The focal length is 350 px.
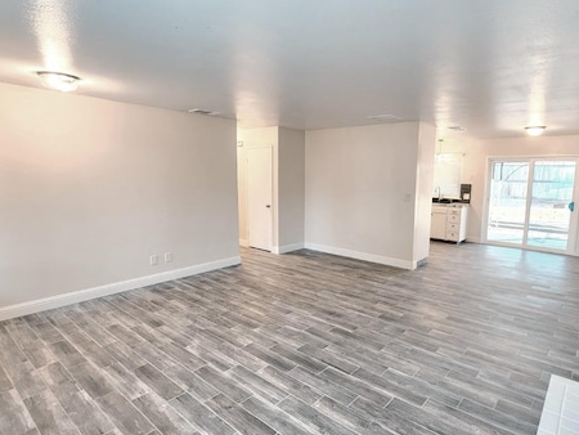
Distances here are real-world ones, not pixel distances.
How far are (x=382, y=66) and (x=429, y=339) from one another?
2443 millimetres

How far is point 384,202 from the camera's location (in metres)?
5.81

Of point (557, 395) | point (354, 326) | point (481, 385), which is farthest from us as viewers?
point (354, 326)

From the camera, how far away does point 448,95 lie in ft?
11.4

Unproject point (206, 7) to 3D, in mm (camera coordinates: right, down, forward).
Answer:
(-398, -1050, 1867)

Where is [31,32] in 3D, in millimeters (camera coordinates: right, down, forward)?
(-1544, -1118, 2406)

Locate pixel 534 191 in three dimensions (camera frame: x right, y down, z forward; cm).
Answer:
(512, -55, 671)

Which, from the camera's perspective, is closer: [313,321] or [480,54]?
[480,54]

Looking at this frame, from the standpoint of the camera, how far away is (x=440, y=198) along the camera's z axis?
7953 millimetres

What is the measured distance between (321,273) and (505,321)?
2660 millimetres

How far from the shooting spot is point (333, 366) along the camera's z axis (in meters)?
2.78

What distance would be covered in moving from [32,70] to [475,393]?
4.32 metres

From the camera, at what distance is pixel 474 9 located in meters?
1.66

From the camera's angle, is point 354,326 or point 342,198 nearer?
point 354,326

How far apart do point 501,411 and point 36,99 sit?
5.01 metres

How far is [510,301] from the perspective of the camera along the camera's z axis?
3985mm

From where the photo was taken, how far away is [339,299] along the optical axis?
4.29 meters

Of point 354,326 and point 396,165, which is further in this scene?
point 396,165

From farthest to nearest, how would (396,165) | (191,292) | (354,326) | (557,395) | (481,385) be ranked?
(396,165) → (191,292) → (354,326) → (481,385) → (557,395)

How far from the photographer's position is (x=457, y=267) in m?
5.58

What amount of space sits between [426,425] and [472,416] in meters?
0.33

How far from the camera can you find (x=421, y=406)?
2.22 metres

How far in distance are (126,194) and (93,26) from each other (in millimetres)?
2710
